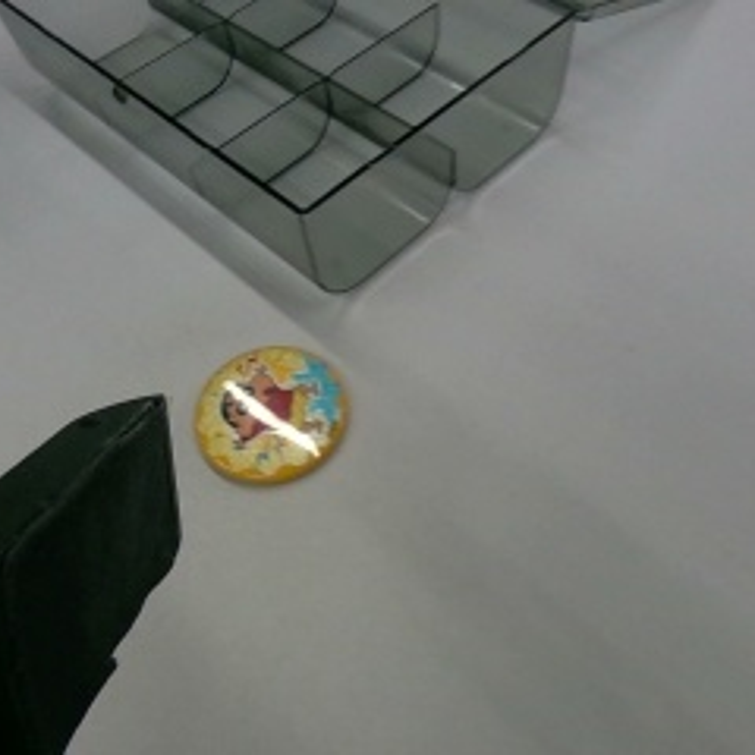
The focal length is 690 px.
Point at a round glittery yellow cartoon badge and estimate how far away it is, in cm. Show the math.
Position in the image: (275, 407)
Edge pixels: (196, 415), (347, 415)
Apparent size = 347 - 196 = 151 px
Real size ~ 4.3 cm
Depth = focal length * real size / apparent size = 690 * 4.3 / 151 = 19.6 cm
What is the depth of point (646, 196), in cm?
23.9
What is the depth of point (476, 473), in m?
0.188
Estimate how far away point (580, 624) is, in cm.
16.6
